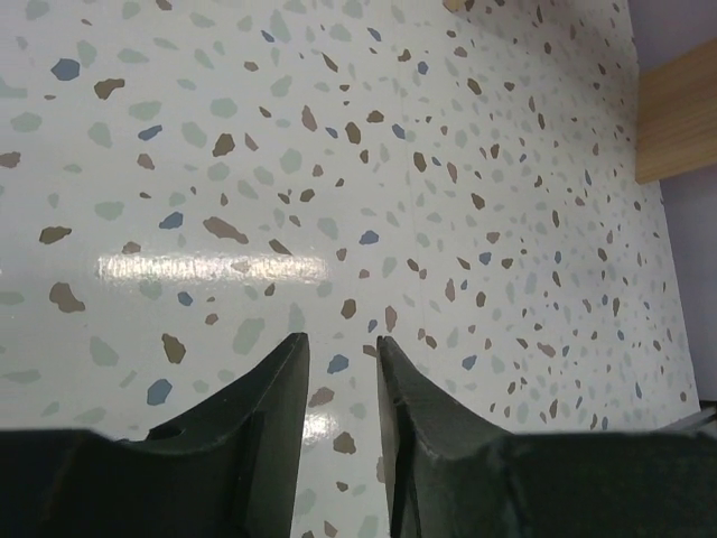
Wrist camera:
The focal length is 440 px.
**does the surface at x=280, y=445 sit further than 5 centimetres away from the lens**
Yes

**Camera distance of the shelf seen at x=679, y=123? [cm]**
60.2

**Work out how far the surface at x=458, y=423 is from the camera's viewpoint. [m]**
0.076

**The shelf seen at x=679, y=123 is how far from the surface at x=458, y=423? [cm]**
71.3

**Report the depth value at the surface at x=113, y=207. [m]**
0.255

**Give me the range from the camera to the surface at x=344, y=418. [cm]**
31.5

